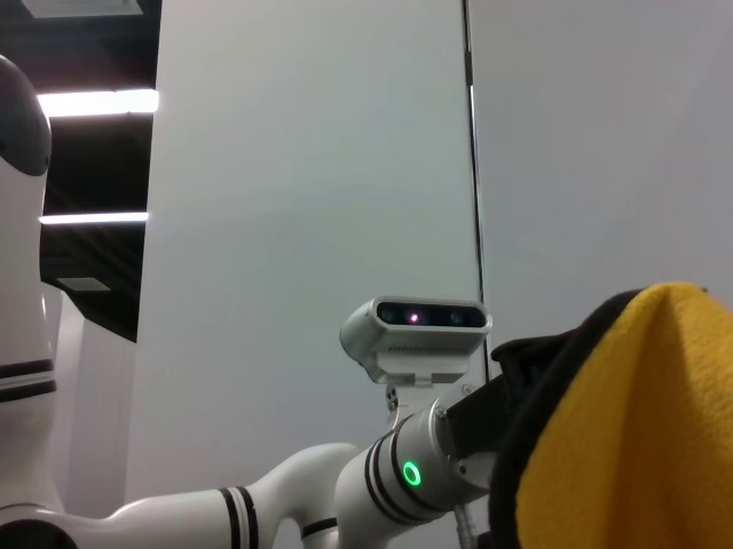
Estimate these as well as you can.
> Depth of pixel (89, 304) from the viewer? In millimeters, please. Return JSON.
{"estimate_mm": 7055}
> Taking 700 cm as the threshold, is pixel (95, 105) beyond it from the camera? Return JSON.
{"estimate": false}
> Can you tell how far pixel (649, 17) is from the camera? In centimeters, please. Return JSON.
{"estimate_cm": 78.8}
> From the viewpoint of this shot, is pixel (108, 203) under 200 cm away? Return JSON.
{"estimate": false}
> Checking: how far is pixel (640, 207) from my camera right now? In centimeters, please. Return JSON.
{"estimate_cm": 72.9}
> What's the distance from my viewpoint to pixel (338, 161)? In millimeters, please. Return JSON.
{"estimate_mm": 807}
